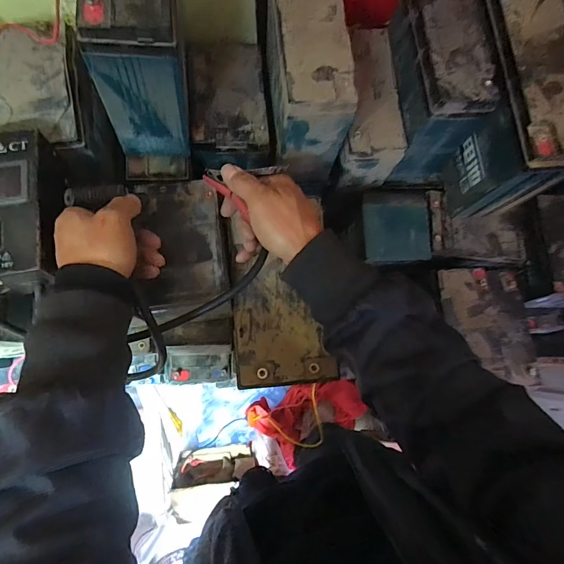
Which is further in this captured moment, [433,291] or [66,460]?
[433,291]

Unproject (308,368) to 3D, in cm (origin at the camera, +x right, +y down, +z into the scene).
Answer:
(2.9, 9.8, 40.9)

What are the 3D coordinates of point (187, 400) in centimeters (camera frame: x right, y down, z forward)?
(-35.0, 43.7, 133.2)

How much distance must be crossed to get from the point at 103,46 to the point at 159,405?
130.2cm

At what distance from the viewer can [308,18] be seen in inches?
14.29

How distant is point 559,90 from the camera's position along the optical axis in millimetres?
374

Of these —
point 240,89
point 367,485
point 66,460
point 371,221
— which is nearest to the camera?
point 66,460

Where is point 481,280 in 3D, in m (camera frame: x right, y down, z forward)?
(0.270, -0.002, 0.495)

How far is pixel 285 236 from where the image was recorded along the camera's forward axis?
1.106 ft

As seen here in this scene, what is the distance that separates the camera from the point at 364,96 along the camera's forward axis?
449mm

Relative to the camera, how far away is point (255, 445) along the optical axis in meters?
1.302

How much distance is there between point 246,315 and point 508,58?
39.3 centimetres

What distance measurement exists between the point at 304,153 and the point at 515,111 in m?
0.223

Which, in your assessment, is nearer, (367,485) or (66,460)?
(66,460)

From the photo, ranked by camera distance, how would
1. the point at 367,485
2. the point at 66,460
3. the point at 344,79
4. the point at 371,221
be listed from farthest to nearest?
the point at 371,221 > the point at 367,485 > the point at 344,79 > the point at 66,460

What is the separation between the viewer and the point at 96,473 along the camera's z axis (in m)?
0.235

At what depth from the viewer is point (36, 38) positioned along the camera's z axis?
0.373 metres

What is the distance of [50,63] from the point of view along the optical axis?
368mm

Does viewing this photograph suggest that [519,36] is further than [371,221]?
No

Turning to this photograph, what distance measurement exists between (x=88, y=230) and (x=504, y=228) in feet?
1.733

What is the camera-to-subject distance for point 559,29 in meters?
0.375

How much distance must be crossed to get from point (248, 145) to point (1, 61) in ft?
0.881

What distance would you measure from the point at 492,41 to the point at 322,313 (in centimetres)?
35.1
